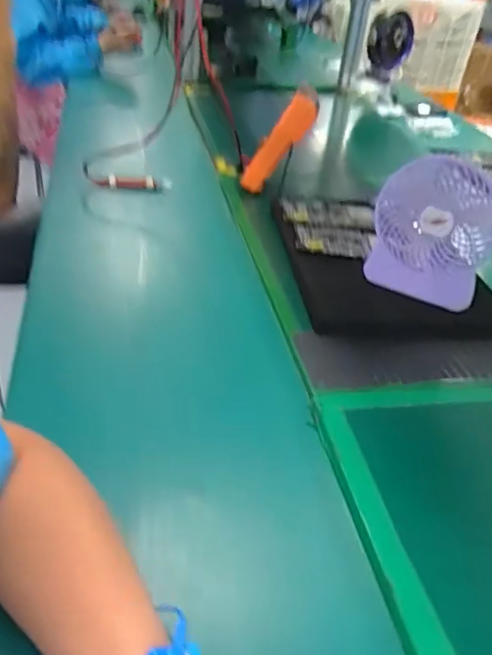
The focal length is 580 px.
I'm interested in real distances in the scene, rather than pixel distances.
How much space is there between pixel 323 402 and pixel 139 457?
55.5 centimetres

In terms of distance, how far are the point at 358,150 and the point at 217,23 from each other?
1382mm

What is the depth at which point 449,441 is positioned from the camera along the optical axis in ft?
1.94

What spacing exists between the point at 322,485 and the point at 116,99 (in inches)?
48.33

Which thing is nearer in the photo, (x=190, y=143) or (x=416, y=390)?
(x=416, y=390)

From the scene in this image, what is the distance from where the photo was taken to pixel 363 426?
632 millimetres

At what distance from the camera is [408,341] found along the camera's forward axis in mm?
668

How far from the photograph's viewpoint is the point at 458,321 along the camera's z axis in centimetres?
68.7

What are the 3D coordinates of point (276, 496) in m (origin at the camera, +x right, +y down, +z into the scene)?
(0.050, 0.278, 0.949)

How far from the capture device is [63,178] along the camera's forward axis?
1.01 m

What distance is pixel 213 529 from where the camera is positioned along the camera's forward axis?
97.5cm

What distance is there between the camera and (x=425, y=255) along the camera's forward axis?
0.70m

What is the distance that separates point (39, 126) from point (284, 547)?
156.4cm

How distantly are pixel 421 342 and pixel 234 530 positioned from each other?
0.49 m

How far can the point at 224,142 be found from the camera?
127.6 cm

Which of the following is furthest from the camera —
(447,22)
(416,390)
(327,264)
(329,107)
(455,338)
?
(447,22)

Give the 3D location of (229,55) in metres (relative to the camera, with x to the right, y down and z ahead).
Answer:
(-0.050, -0.815, 1.735)

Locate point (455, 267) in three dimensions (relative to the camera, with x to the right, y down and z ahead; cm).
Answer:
(25.2, -7.2, 69.6)

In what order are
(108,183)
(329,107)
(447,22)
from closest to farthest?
(108,183) < (329,107) < (447,22)

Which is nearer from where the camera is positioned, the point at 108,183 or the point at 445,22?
the point at 108,183

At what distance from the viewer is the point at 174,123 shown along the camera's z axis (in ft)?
3.98

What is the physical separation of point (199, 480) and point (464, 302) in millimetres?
542

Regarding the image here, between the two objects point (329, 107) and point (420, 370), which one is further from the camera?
point (329, 107)
